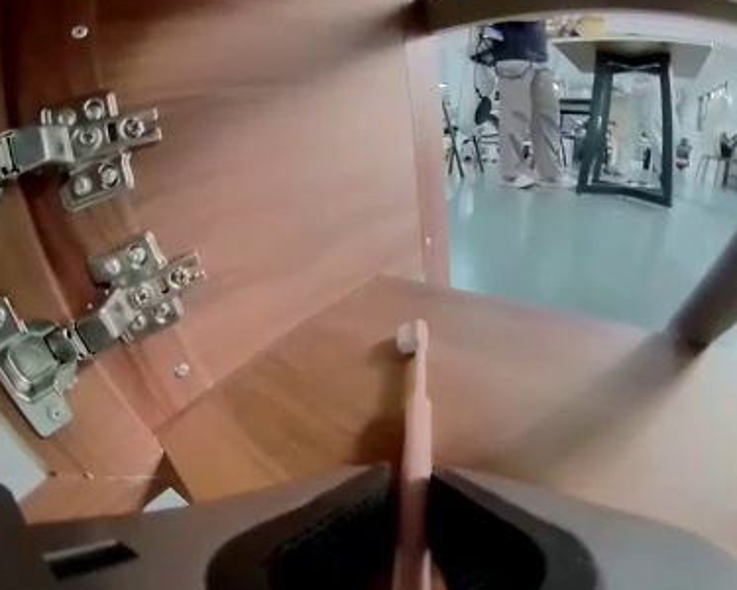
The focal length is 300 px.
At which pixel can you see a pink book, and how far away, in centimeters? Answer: Not in this picture
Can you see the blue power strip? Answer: No
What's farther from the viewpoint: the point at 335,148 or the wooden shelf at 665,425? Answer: point at 335,148
